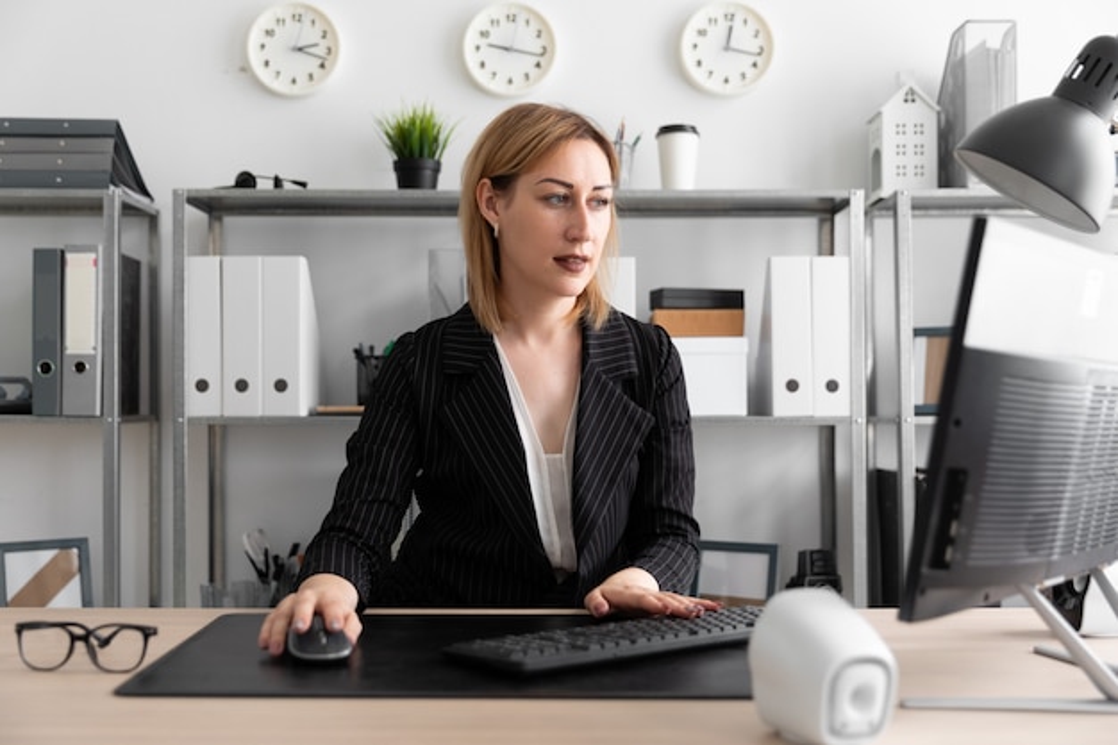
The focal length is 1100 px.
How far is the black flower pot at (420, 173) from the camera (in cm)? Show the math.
Opposite edges: (392, 167), (441, 167)
True size ≈ 11.7 cm
Size in the image = 441 - 392 = 49 px
Distance from the camera = focal length * true size / size in the image = 1100 * 11.7 / 49 = 262.7 cm
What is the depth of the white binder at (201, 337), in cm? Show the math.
Opposite edges: (203, 256), (203, 416)
True size ≈ 37.2 cm
Size in the image = 416 - 256 = 160 px
Distance from the camera = focal length * true size / size in the image = 1100 * 37.2 / 160 = 255.8 cm
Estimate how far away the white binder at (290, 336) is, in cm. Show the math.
Opposite edges: (290, 255), (290, 416)
True size ≈ 37.4 cm
Size in the image = 416 - 255 = 161 px
Distance from the camera = focal length * true size / size in the image = 1100 * 37.4 / 161 = 255.5 cm
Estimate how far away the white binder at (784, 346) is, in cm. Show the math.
Opposite edges: (785, 256), (784, 416)
True size ≈ 37.2 cm
Size in the image = sqrt((785 - 784)^2 + (416 - 256)^2) = 160 px
Distance from the camera = focal length * true size / size in the image = 1100 * 37.2 / 160 = 255.8 cm
